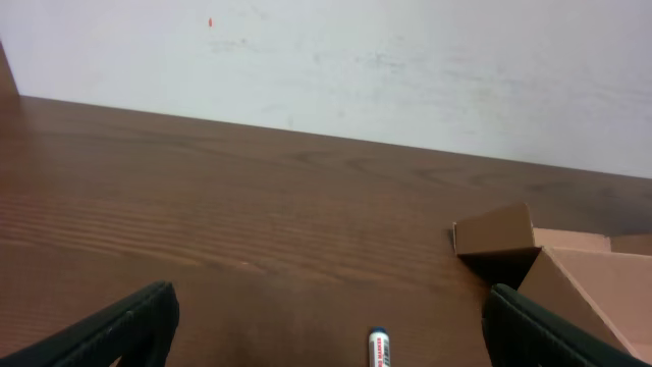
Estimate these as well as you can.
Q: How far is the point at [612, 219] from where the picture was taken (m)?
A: Approximately 0.492 meters
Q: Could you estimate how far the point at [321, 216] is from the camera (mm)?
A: Approximately 409 millimeters
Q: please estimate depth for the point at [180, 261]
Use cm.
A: Approximately 31.9 centimeters
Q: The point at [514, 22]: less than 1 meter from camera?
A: Yes
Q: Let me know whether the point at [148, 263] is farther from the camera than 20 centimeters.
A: Yes
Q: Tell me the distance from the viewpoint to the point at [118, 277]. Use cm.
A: Approximately 29.3 centimeters
